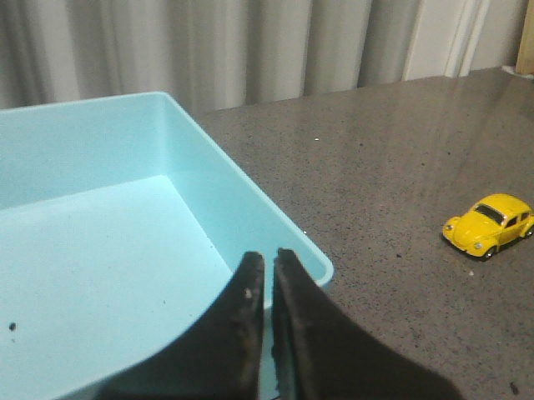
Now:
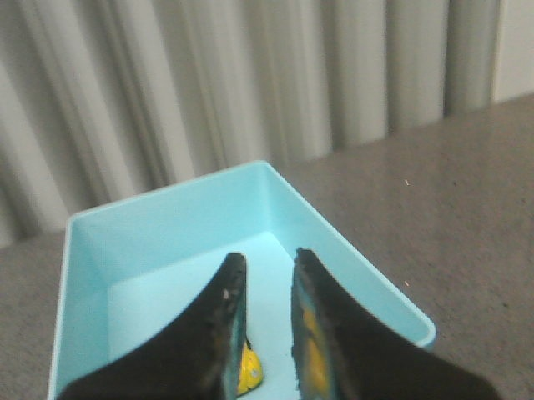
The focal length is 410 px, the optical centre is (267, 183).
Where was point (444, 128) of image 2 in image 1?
[357, 95]
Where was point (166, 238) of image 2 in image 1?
[35, 169]
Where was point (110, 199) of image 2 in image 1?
out of view
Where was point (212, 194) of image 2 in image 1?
[97, 121]
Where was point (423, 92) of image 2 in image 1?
[341, 55]
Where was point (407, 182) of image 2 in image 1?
[317, 140]
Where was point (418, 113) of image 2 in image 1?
[334, 76]
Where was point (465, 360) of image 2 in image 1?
[356, 306]
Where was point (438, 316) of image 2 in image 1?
[333, 264]
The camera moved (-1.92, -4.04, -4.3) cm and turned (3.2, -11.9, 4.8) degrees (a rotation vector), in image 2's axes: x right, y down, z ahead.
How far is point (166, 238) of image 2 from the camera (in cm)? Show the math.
Same point in image 1: (35, 169)
Lens distortion: small
Corrected for the turn = (35, 169) rotated by (-3.2, 11.9, -4.8) degrees = (137, 207)
Parallax in y = 207 − 238 = -31 px
Pixels from centre = 207 − 183 = 24 px
Depth = (focal length × move down − pixels from centre × move ahead) / parallax = (410 × (-4.04) − 24 × (-4.3)) / (-31) = (-1656.4 − (-103.2)) / (-31) = -1553.2 / (-31) = 50.1 cm
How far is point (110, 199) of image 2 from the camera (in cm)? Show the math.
Same point in image 1: out of view, so can't triangulate
Estimated depth ≈ 66.1 cm
